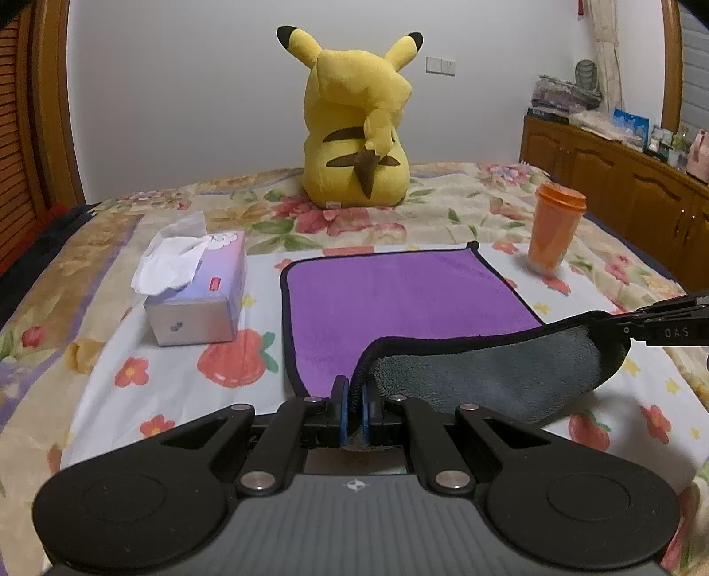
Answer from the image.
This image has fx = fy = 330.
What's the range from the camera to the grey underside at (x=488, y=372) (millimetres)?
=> 195
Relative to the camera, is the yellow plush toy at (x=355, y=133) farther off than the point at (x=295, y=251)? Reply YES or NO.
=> YES
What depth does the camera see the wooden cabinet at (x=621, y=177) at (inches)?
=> 40.2
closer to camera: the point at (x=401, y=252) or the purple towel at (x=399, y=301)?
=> purple towel at (x=399, y=301)
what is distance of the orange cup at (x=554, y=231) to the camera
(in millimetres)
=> 403
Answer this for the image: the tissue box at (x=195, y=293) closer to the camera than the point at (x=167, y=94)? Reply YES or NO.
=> YES
